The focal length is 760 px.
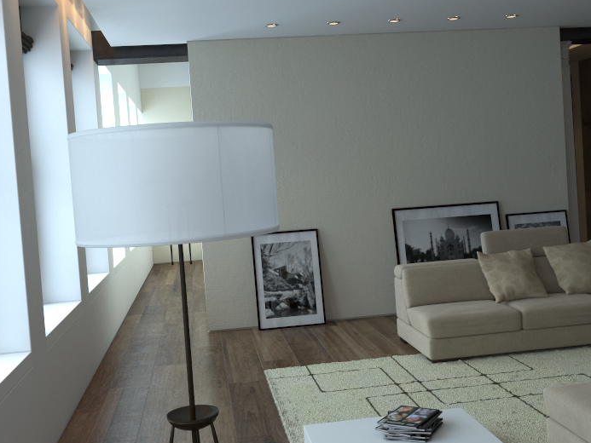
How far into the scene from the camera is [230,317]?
787 cm

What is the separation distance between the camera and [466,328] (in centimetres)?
589

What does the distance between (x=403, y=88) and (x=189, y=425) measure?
5987 millimetres

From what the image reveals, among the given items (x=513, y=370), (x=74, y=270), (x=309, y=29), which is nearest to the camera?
(x=513, y=370)

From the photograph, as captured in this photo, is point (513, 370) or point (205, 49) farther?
point (205, 49)

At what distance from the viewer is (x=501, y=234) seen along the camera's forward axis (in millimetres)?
6672

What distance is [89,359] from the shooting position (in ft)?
20.4

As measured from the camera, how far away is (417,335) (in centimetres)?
619

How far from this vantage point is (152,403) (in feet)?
17.8

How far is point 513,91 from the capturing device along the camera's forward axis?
8.15 meters

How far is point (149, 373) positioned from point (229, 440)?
1.93m

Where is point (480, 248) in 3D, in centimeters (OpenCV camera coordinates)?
(198, 29, 808)

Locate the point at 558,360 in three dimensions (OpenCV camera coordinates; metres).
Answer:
(1.99, 1.06, 5.72)

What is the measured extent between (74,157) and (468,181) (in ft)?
20.5

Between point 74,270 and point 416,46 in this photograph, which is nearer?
point 74,270

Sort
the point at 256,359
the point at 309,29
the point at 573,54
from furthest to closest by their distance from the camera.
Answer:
the point at 573,54 > the point at 309,29 > the point at 256,359

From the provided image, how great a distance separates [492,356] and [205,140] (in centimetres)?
431

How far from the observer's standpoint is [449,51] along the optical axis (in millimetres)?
8039

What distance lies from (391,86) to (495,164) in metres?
1.42

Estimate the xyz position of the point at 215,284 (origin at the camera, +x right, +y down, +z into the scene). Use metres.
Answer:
(-0.83, 0.66, 7.84)

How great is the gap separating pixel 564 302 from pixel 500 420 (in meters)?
1.97

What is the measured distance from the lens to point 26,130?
4.44 metres

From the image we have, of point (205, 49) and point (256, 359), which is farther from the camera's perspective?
point (205, 49)
